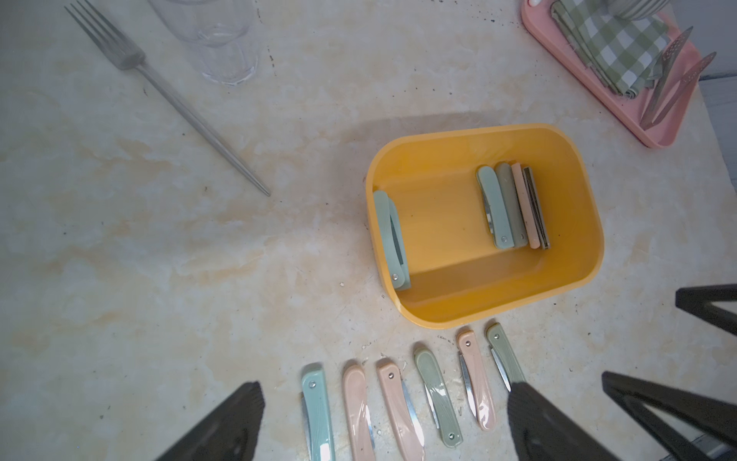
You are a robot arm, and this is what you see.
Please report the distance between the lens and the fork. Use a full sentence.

The image puts the fork at a depth of 24.7 cm.

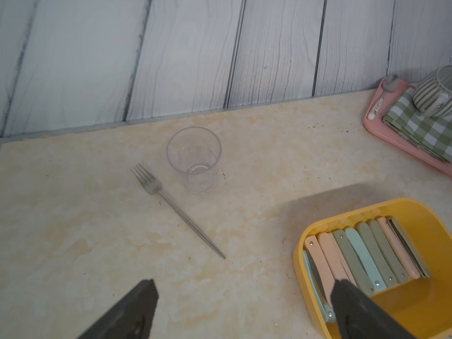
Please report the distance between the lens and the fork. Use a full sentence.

The image puts the fork at a depth of 35.7 cm.

